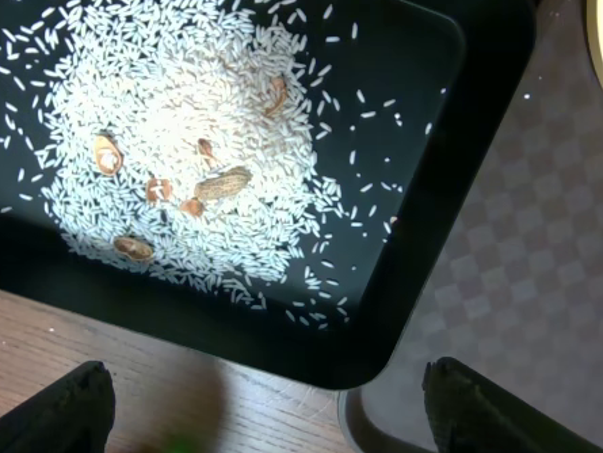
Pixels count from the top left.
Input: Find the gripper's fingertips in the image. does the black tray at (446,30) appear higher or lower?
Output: In the image, the black tray at (446,30) appears higher than the gripper's fingertips.
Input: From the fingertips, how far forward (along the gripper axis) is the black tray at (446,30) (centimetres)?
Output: I'd say 15 centimetres.
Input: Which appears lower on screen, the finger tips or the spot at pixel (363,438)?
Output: In the image, the spot at pixel (363,438) appears lower than the finger tips.
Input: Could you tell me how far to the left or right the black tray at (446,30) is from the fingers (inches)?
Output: For the black tray at (446,30): 3 inches to the right.
